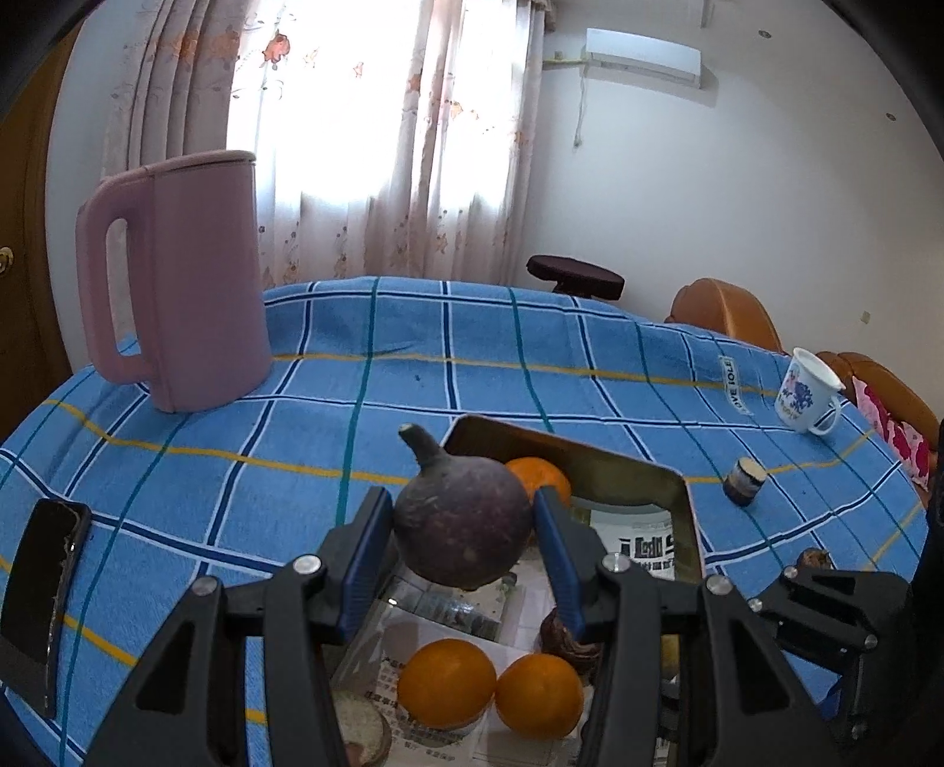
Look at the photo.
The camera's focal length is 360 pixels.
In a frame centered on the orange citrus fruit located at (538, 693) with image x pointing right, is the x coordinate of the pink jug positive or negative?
negative

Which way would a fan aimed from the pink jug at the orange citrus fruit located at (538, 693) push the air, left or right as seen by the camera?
right

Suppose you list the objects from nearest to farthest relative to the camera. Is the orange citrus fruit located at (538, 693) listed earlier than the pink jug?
yes

